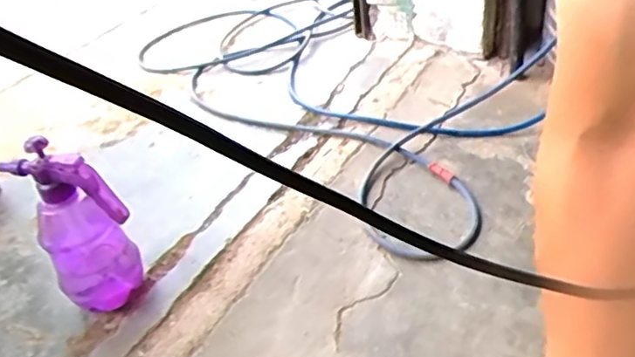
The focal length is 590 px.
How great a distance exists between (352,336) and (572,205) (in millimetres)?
588

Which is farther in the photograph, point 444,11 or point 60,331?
point 444,11

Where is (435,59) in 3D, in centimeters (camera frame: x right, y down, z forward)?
(27.9, -28.1, 140.6)

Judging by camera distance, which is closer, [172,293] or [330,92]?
[172,293]

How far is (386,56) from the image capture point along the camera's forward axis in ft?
4.799

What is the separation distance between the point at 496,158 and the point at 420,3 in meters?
0.491

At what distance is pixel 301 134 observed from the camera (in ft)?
4.070

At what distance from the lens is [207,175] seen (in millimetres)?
1166

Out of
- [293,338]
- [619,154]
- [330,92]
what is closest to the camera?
[619,154]

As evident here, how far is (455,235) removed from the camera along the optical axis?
1000 millimetres

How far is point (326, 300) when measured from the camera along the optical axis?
2.964ft

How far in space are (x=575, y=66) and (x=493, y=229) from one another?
748 millimetres

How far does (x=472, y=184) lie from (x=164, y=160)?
60.9cm

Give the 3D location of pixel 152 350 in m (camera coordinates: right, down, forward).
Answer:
(-0.235, 0.245, 0.843)

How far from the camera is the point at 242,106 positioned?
141.5 cm

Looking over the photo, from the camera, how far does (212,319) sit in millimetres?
874

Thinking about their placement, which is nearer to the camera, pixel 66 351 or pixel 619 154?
pixel 619 154

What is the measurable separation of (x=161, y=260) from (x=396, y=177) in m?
0.450

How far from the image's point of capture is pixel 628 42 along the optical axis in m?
0.249

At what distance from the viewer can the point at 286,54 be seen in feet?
5.029

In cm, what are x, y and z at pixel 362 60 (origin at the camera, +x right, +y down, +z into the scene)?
(11.2, -29.0, 146.6)

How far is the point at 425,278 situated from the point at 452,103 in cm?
51.1

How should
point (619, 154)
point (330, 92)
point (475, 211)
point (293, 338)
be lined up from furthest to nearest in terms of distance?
point (330, 92) > point (475, 211) > point (293, 338) > point (619, 154)
